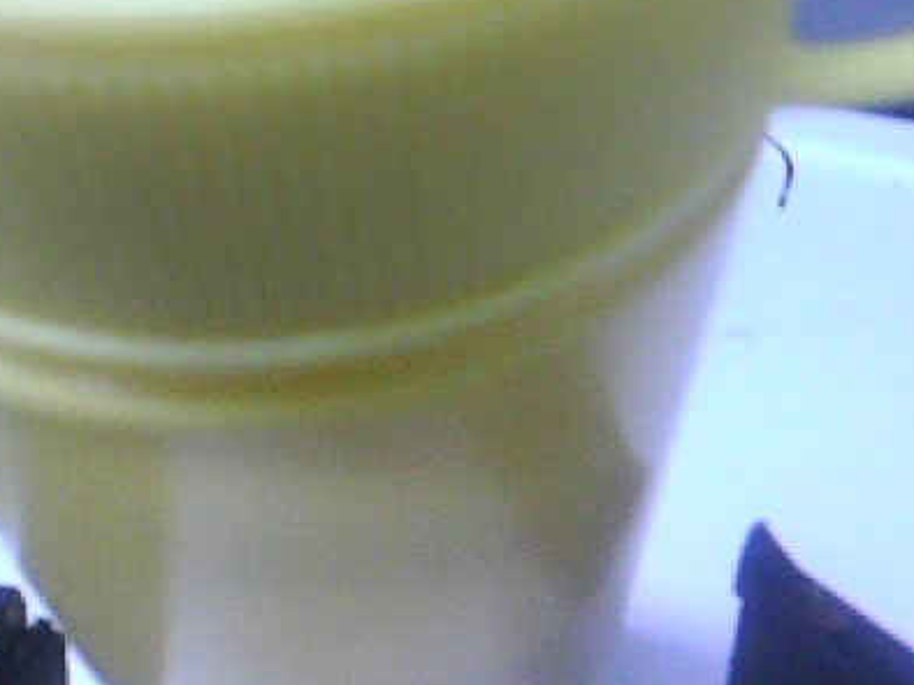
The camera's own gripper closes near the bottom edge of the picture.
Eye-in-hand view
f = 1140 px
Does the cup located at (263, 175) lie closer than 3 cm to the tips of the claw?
nope
